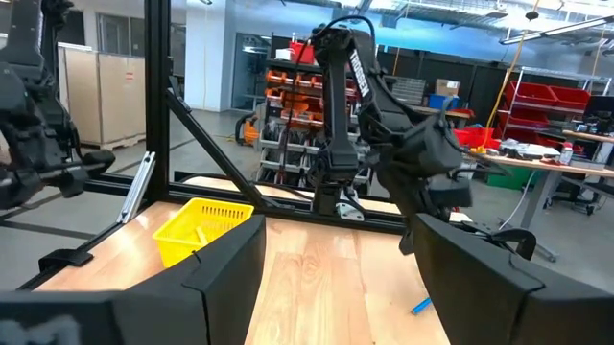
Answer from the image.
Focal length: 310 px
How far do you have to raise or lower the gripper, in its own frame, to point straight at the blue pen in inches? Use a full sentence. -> In the end effector frame, the vertical misalignment between the approach axis and the blue pen is 10.6 inches down.
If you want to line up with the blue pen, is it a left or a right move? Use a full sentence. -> Relative to the gripper, the blue pen is on the right.
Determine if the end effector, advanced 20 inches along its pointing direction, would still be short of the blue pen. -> No.
